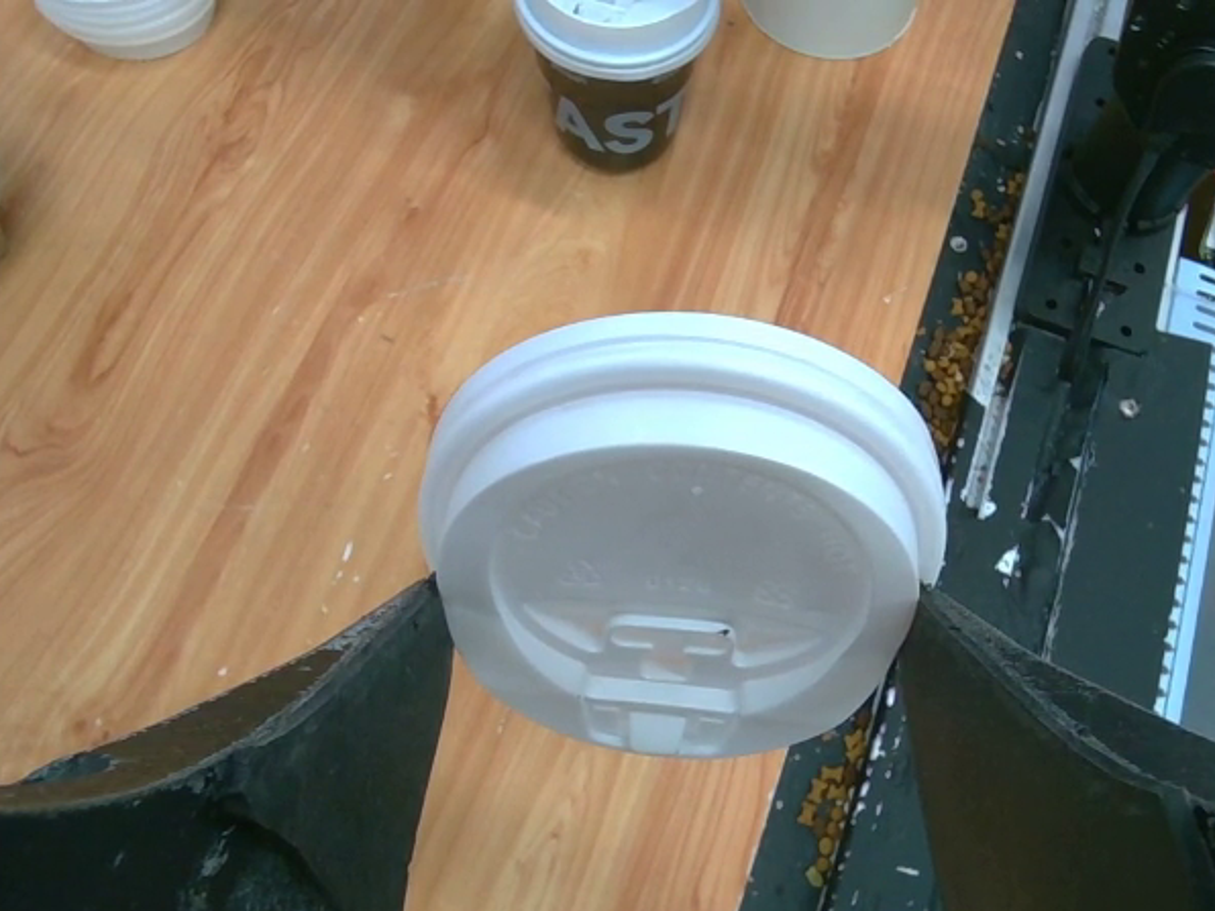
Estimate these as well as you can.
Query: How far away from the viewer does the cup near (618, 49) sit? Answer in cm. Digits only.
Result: 36.6
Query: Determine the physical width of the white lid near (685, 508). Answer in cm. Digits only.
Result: 7.9
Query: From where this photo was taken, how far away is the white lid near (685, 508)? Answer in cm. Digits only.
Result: 12.4
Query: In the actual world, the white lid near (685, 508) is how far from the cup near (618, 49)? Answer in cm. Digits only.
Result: 30.8
